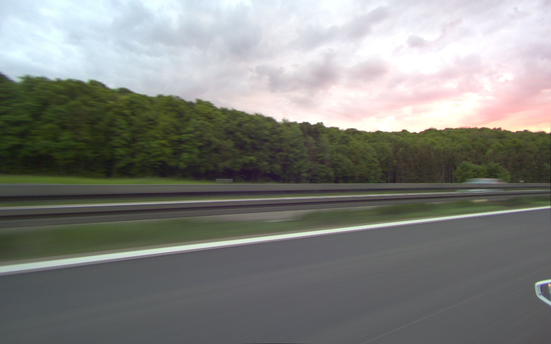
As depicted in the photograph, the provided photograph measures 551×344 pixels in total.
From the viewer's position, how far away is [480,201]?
15582 millimetres

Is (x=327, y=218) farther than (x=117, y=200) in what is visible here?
Yes

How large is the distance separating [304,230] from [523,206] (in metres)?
13.4

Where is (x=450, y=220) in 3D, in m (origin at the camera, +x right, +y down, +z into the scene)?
(5.73, 1.48, 9.39)

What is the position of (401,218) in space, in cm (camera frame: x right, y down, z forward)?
(422, 143, 957)

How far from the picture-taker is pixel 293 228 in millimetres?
7468

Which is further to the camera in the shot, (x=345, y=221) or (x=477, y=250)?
(x=345, y=221)

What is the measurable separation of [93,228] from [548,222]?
537 inches

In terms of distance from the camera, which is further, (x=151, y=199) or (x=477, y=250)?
(x=151, y=199)

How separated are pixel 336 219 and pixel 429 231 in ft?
9.51

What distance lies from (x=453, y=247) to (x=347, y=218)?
12.0 feet

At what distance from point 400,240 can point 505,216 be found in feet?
23.8

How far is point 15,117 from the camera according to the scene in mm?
76243

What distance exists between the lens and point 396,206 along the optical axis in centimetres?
1200

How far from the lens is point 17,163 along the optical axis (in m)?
78.5

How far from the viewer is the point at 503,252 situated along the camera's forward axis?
563cm

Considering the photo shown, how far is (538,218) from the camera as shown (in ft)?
33.6

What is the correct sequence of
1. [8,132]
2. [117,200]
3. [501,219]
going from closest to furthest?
[117,200], [501,219], [8,132]

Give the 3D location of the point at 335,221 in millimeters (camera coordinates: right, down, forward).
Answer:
(1864, 1472, 9076)

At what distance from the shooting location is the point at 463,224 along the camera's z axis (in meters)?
8.72

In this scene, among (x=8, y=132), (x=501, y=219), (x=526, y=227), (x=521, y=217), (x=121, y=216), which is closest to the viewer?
(x=121, y=216)

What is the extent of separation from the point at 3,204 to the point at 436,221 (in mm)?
11478

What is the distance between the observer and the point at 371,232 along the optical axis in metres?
7.28
